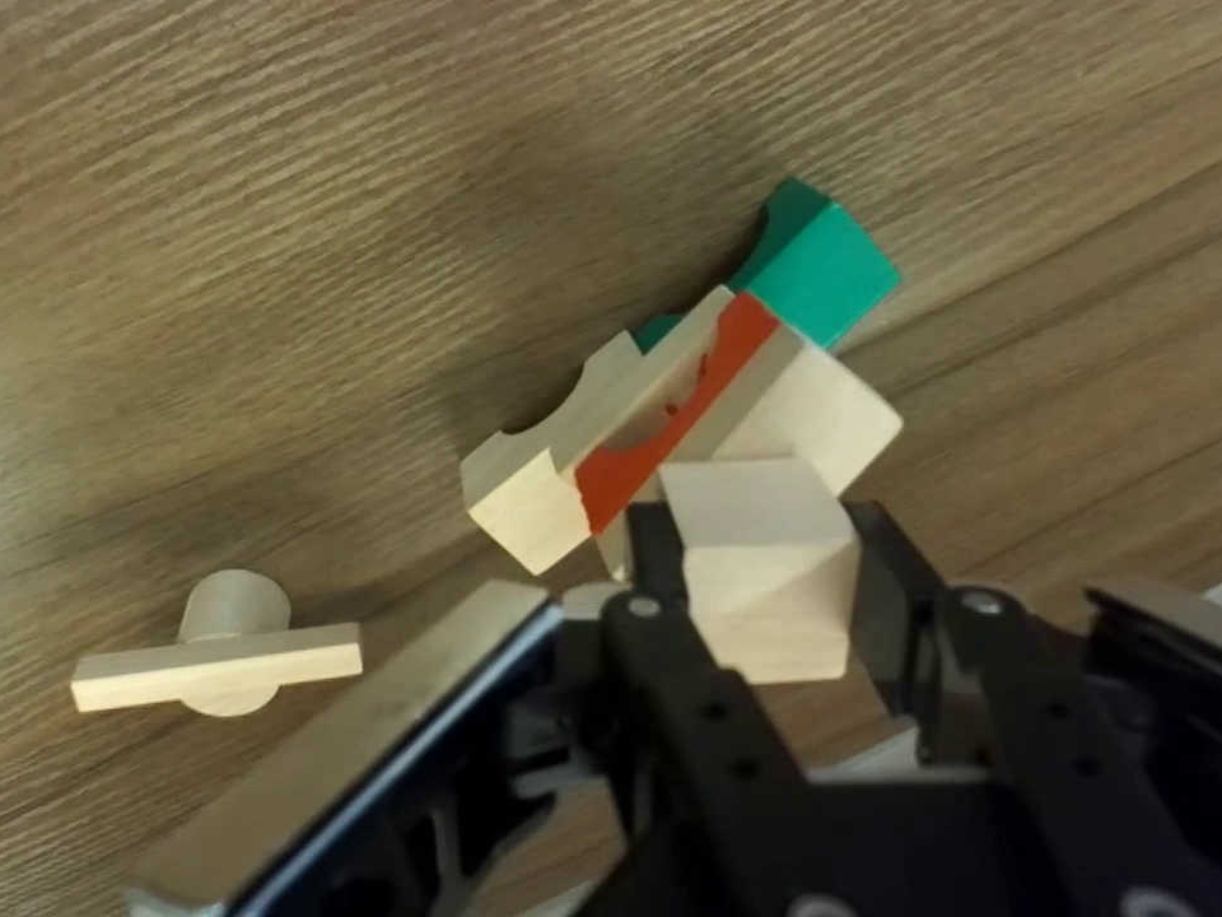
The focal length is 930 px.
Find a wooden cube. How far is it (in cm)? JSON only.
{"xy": [760, 510], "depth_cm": 16.2}
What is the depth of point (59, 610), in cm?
26.8
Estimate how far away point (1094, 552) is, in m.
0.338
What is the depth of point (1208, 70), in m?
0.260
